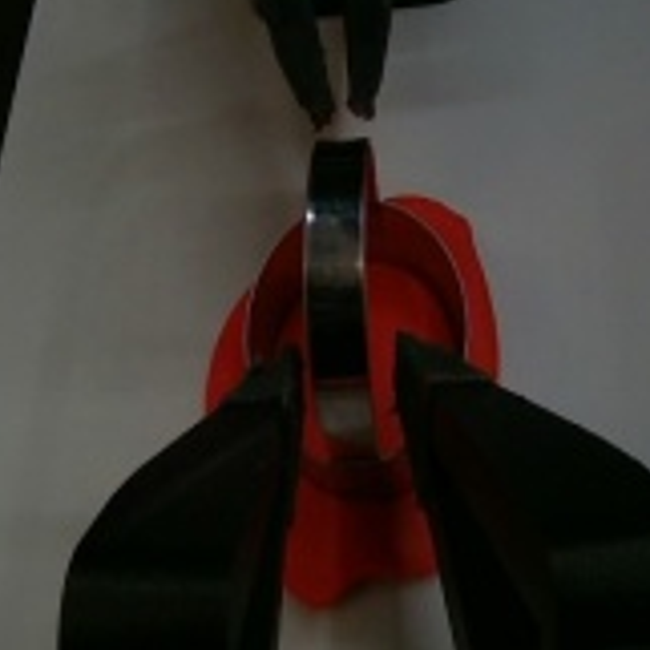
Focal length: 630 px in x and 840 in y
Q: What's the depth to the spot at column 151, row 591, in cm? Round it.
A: 7 cm
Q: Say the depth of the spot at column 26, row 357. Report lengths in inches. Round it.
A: 8 in
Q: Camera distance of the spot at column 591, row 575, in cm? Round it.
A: 7 cm
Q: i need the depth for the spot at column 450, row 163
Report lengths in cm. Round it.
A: 21 cm
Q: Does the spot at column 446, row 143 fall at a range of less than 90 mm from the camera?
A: no
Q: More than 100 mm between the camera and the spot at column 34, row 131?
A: yes
